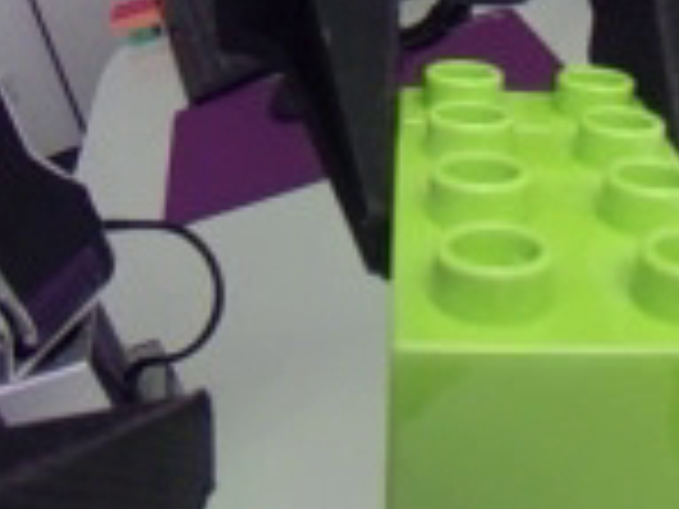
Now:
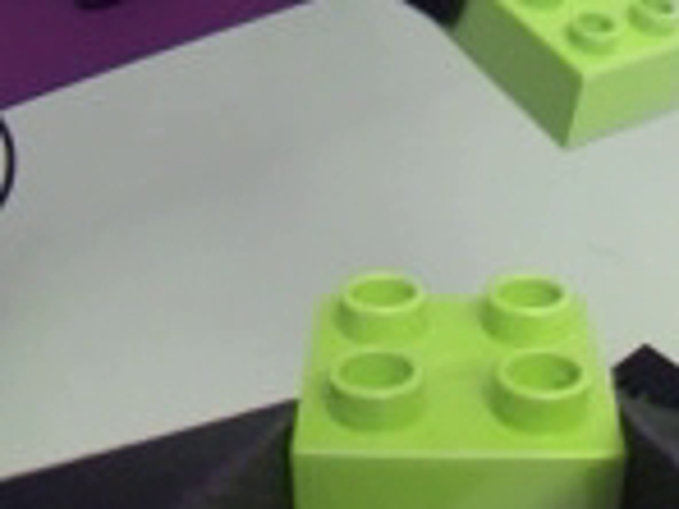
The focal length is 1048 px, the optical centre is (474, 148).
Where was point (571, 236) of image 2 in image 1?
out of view
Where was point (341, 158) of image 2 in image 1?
hidden
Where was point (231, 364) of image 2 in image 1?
hidden
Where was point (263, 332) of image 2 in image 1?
hidden
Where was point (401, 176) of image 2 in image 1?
hidden
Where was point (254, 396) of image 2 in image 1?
out of view
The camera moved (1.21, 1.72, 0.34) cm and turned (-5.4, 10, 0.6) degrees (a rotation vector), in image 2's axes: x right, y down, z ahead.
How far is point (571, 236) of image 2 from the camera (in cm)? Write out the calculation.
In image 1: out of view, so can't triangulate
Estimated depth ≈ 51.7 cm
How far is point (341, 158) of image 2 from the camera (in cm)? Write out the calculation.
In image 1: hidden, so can't triangulate
Estimated depth ≈ 60.6 cm
